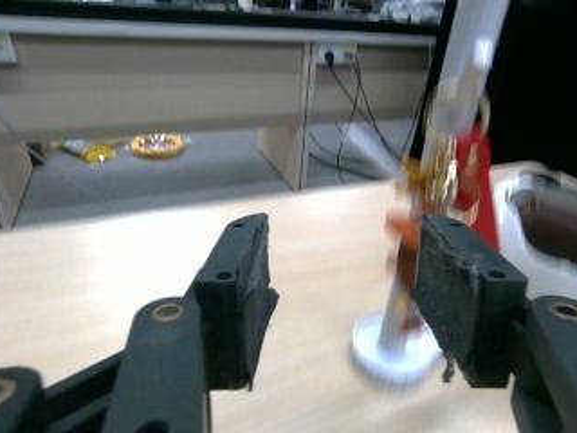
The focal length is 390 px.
the ornament seen at (437, 181) distance from viewpoint ... 179 mm
depth margin the surface at (478, 172) over the surface at (469, 368) ... 103 mm
the surface at (502, 412) camera distance ... 246 mm
which farther the surface at (476, 405) vs the surface at (118, 166) ... the surface at (118, 166)
the surface at (296, 211) distance from viewpoint ... 457 mm
